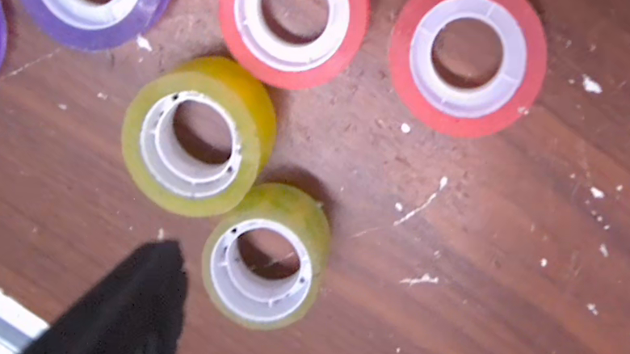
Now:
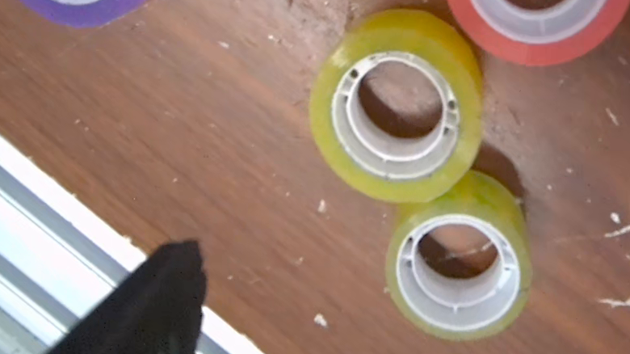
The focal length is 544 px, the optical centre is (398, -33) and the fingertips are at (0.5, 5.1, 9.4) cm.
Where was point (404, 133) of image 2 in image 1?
[217, 160]
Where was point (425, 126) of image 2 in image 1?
[228, 151]
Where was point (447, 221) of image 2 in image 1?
[248, 227]
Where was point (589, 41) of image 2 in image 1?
[339, 63]
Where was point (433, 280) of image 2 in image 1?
[254, 282]
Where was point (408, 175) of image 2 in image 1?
[210, 192]
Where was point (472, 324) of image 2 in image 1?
[282, 313]
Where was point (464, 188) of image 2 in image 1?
[262, 197]
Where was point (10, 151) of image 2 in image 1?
out of view
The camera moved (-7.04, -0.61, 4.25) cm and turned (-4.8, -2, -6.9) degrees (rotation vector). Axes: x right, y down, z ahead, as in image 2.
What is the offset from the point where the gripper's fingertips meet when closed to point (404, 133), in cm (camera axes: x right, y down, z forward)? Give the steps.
In image 1: (217, 160)
Lens distortion: small
Corrected for the turn = (217, 160) rotated by (4.8, 2, 6.9) degrees = (224, 87)
Parallax in x = 224 - 404 = -180 px
Pixels from centre = 224 - 398 = -174 px
Depth = (focal length × move right - pixels from centre × move ahead) / parallax = (544 × (-7.04) - (-174) × 4.25) / (-180) = (-3829.76 - (-739.5)) / (-180) = -3090.26 / (-180) = 17.2 cm
Right of the camera ≈ 0.2 cm
Down from the camera ≈ 4.9 cm
Offset = (right, down, depth) - fingertips = (0.2, 4.9, 17.2) - (0.5, 5.1, 9.4) = (-0.3, -0.2, 7.8) cm
Between the fingers? no
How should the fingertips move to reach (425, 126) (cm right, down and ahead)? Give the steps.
In image 1: (228, 151)
Lens distortion: small
Corrected for the turn = (228, 151) rotated by (4.8, 2, 6.9) degrees = (235, 80)
Parallax in x = 235 - 425 = -190 px
Pixels from centre = 235 - 398 = -163 px
Depth = (focal length × move right - pixels from centre × move ahead) / parallax = (544 × (-7.04) - (-163) × 4.25) / (-190) = (-3829.76 - (-692.75)) / (-190) = -3137.01 / (-190) = 16.5 cm
Right of the camera ≈ 0.8 cm
Down from the camera ≈ 4.5 cm
Offset = (right, down, depth) - fingertips = (0.8, 4.5, 16.5) - (0.5, 5.1, 9.4) = (0.3, -0.6, 7.1) cm
Between the fingers? no
